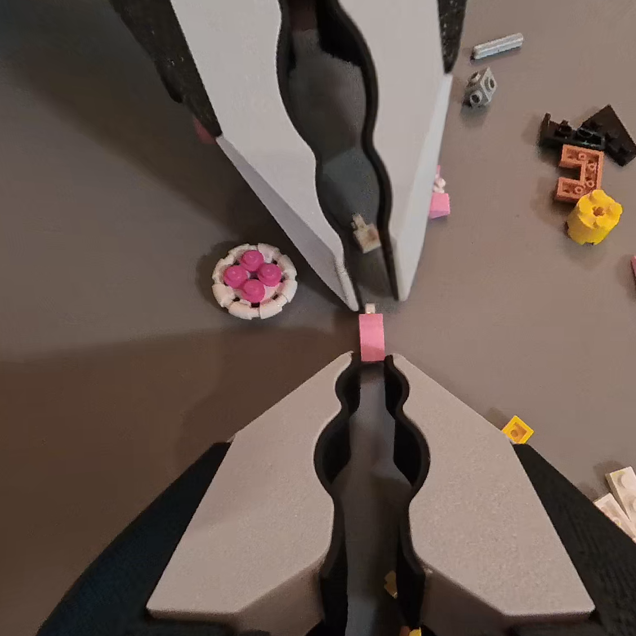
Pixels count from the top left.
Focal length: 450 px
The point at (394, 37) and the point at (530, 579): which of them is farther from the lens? The point at (394, 37)
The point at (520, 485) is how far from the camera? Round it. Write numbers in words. Eight centimetres
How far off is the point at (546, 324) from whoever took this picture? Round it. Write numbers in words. Sixteen centimetres
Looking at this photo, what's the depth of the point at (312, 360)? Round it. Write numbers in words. Sixteen centimetres
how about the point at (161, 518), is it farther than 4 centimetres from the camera Yes
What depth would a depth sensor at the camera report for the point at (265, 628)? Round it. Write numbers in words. Six centimetres
